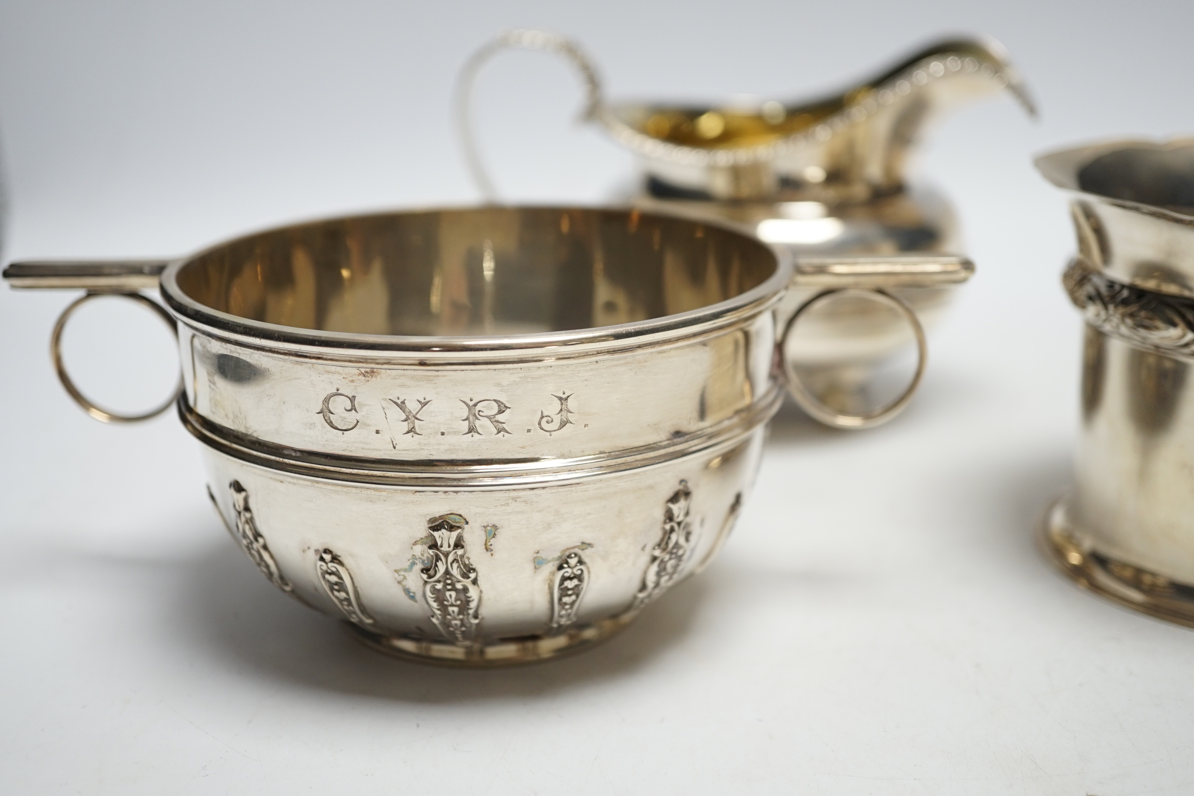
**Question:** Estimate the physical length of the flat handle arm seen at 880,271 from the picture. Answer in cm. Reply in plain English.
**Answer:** I'd guess 3.4 centimetres.

